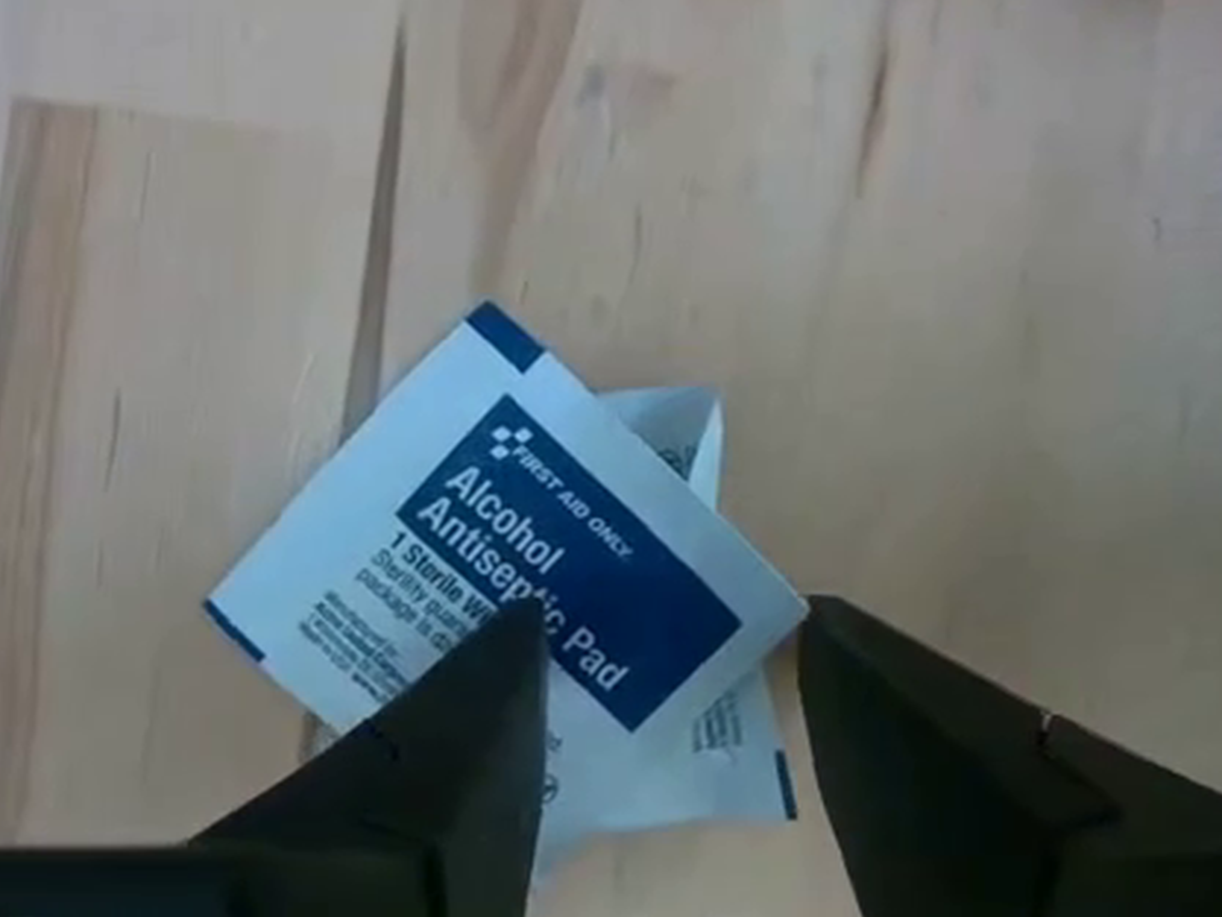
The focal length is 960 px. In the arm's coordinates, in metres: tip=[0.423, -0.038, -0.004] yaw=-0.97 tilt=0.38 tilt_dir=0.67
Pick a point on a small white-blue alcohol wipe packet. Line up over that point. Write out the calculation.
Small white-blue alcohol wipe packet: pixel (496, 496)
Where the gripper would land: (695, 653)
Error right in the image ≈ -0.022 m
Error up in the image ≈ 0.017 m
Image right, in the arm's axes = (cos(yaw), sin(yaw)) = (cos(-0.97), sin(-0.97)) = (0.565, -0.825)
Image up, in the arm's axes = (-sin(yaw), cos(yaw)) = (0.825, 0.565)
Move = error right · image right + error up · image up = -0.022 · (0.565, -0.825) + 0.017 · (0.825, 0.565) = (0.002, 0.028) m
Target = tip + move = (0.423, -0.038) + (0.002, 0.028) = (0.425, -0.010) m
Length of the move = √(0.002² + 0.028²) = 0.028 m
Lined up before moving (within 0.02 m)? 0.028 ≥ 0.02, so no
